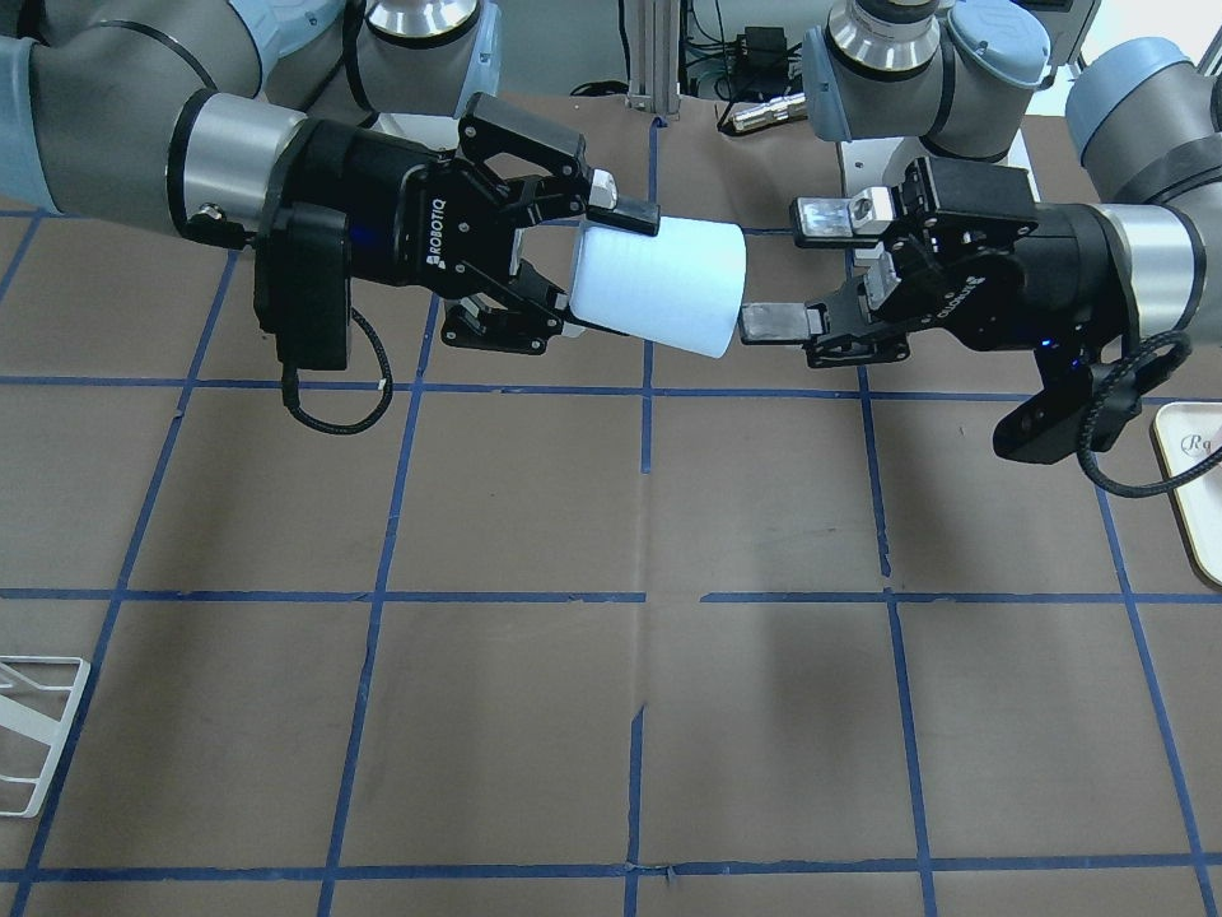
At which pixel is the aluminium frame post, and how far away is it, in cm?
(654, 26), 109.4 cm
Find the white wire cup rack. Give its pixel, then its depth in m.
(32, 698), 0.772 m
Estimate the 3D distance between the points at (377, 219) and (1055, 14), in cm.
209.4
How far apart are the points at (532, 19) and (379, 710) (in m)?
2.080
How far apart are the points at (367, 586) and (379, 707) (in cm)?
11.7
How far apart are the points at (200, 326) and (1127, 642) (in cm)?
103.1
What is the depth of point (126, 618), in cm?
82.0
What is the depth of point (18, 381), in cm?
94.2
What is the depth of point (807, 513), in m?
0.905
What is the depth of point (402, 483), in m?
0.903
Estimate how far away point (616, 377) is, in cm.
98.2
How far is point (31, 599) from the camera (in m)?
0.825
